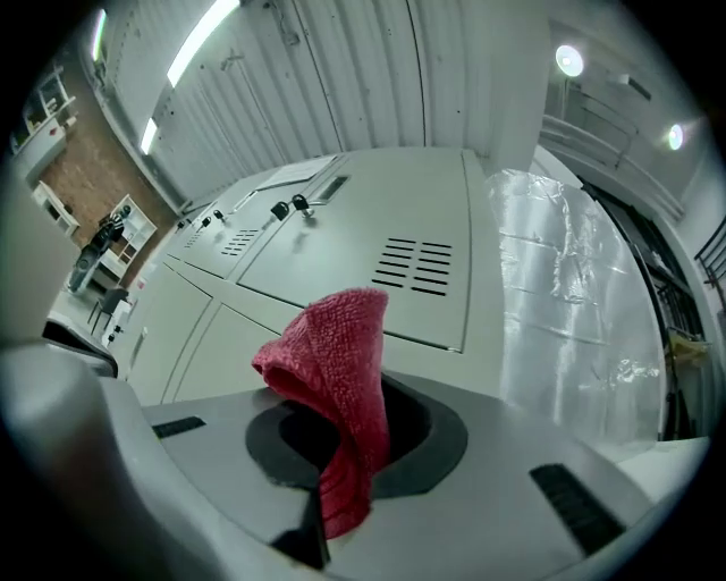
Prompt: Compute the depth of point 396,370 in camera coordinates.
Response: 4 inches

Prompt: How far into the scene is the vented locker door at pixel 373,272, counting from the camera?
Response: 6 inches

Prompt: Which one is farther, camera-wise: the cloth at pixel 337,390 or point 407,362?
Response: point 407,362

